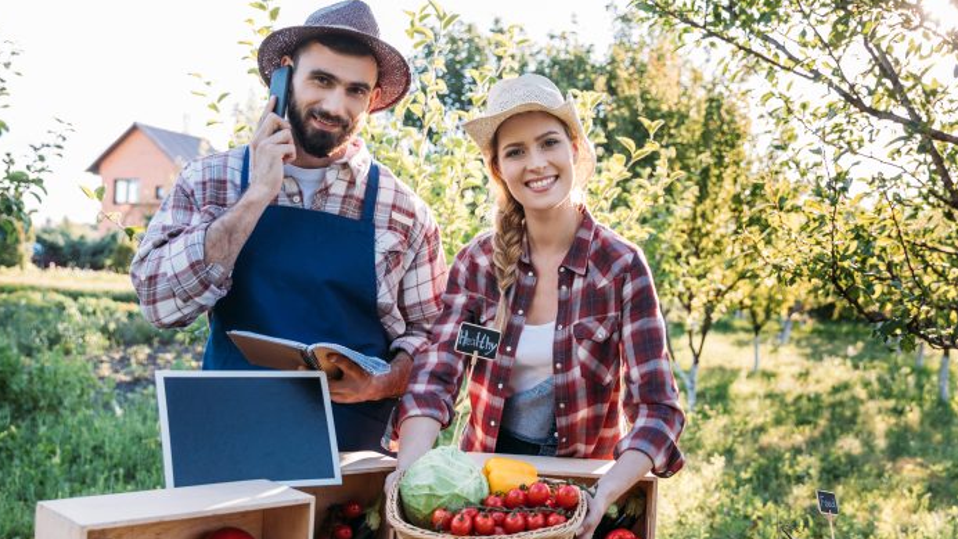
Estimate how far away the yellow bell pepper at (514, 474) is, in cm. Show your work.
Endpoints: (484, 474), (538, 474)
True span ≈ 13.1 cm
Span in pixels = 538 - 484 = 54 px
Focal length ≈ 970 px
Depth = focal length · true span / span in pixels = 970 · 13.1 / 54 = 235.3 cm
